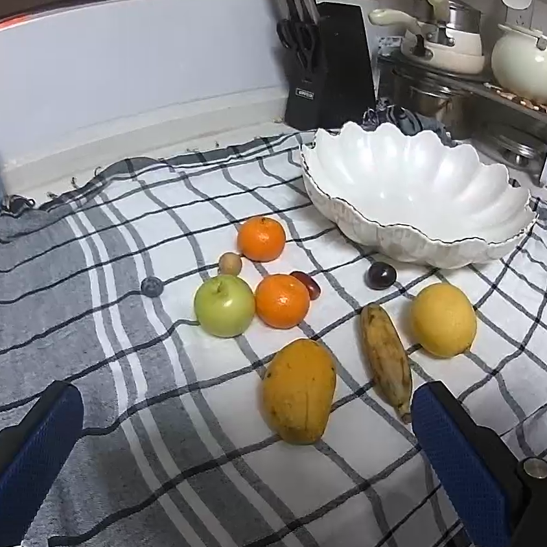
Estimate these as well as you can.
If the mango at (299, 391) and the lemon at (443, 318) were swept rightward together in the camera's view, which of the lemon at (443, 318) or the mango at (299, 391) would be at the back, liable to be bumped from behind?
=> The mango.
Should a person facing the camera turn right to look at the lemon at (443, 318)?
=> No.
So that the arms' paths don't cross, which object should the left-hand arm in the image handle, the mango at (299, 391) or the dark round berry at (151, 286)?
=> The dark round berry.
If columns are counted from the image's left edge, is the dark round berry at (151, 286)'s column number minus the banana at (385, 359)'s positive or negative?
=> Negative.
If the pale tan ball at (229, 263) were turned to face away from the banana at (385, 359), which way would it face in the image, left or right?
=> Left.
